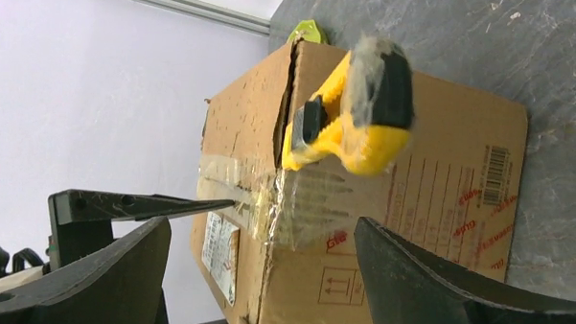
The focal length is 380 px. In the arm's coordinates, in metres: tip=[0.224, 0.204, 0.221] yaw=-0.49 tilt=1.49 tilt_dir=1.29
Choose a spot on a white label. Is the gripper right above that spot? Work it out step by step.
White label: at (218, 253)
Spot straight below the gripper: right of the image
Gap right in the image ~ -0.163 m
Gap up in the image ~ 0.033 m
Image right, in the arm's axes = (cos(yaw), sin(yaw)) = (cos(-0.49), sin(-0.49)) = (0.882, -0.471)
Image up, in the arm's axes = (-sin(yaw), cos(yaw)) = (0.471, 0.882)
Move = gap right * image right + gap up * image up = -0.163 * (0.882, -0.471) + 0.033 * (0.471, 0.882) = (-0.128, 0.106) m
Target = tip + move = (0.224, 0.204) + (-0.128, 0.106) = (0.096, 0.310) m
Length of the move = sqrt((-0.128)**2 + 0.106**2) = 0.166 m
Lined up (within 0.02 m)? 0.166 >= 0.02, so no
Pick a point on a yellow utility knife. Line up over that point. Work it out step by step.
Yellow utility knife: at (357, 118)
Spot straight below the gripper: right of the image
Gap right in the image ~ 0.079 m, ignoring height (the point only appears left of the landing spot because of the viewpoint)
Gap up in the image ~ -0.003 m
Image right, in the arm's axes = (cos(yaw), sin(yaw)) = (cos(-0.49), sin(-0.49)) = (0.882, -0.471)
Image up, in the arm's axes = (-sin(yaw), cos(yaw)) = (0.471, 0.882)
Move = gap right * image right + gap up * image up = 0.079 * (0.882, -0.471) + (-0.003) * (0.471, 0.882) = (0.068, -0.040) m
Target = tip + move = (0.224, 0.204) + (0.068, -0.040) = (0.292, 0.164) m
Length of the move = sqrt(0.068**2 + (-0.040)**2) = 0.079 m
Lined up before moving (within 0.02 m)? 0.079 >= 0.02, so no
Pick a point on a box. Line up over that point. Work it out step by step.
Box: at (276, 258)
Spot straight below the gripper: right of the image
Gap right in the image ~ -0.055 m
Gap up in the image ~ 0.003 m
Image right, in the arm's axes = (cos(yaw), sin(yaw)) = (cos(-0.49), sin(-0.49)) = (0.882, -0.471)
Image up, in the arm's axes = (-sin(yaw), cos(yaw)) = (0.471, 0.882)
Move = gap right * image right + gap up * image up = -0.055 * (0.882, -0.471) + 0.003 * (0.471, 0.882) = (-0.047, 0.029) m
Target = tip + move = (0.224, 0.204) + (-0.047, 0.029) = (0.177, 0.233) m
Length of the move = sqrt((-0.047)**2 + 0.029**2) = 0.055 m
Lined up before moving (within 0.02 m)? 0.055 >= 0.02, so no
